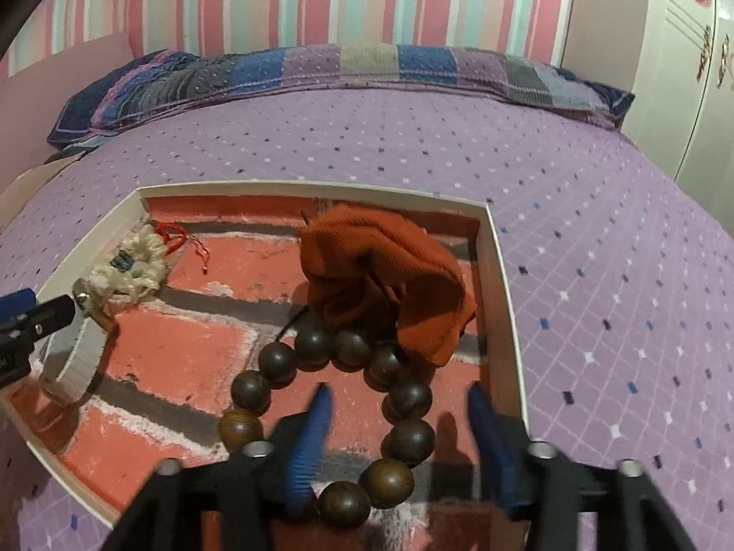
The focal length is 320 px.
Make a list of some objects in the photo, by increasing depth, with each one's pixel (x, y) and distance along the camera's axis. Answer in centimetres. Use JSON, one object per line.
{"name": "orange fabric scrunchie", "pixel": [372, 268], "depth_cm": 12.4}
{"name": "red string", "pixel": [174, 236], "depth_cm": 21.6}

